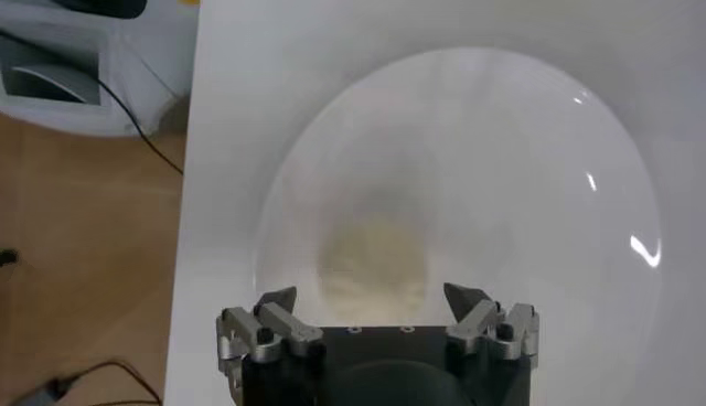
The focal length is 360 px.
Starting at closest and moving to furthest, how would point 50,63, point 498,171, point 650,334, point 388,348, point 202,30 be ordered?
point 388,348 < point 202,30 < point 498,171 < point 650,334 < point 50,63

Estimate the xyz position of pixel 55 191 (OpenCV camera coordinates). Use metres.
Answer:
(-0.759, -0.046, 0.909)

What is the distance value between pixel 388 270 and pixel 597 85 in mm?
224

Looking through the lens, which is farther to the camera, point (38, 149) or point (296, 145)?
point (38, 149)

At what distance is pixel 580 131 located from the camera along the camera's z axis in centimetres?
27.2

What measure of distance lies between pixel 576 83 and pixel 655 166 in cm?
11.4

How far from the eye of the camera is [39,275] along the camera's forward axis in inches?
36.16

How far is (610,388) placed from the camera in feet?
0.97

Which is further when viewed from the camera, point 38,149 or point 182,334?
point 38,149

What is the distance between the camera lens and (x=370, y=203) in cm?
26.7

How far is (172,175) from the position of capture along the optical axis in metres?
0.95

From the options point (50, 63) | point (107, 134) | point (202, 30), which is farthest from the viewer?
point (107, 134)

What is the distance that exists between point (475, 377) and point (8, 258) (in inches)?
47.27

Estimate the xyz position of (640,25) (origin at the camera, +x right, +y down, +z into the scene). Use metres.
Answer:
(0.230, -0.148, 0.291)

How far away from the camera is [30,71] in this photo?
637mm

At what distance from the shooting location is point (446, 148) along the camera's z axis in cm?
27.0

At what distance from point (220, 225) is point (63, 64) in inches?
27.52

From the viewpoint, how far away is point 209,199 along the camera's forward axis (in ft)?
0.84

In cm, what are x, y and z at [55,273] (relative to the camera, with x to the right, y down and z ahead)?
(-77.1, 16.2, 92.3)

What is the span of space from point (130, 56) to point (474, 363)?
806 mm

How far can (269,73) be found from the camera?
9.99 inches

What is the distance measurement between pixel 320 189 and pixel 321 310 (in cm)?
8.9

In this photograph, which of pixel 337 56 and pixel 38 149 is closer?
pixel 337 56
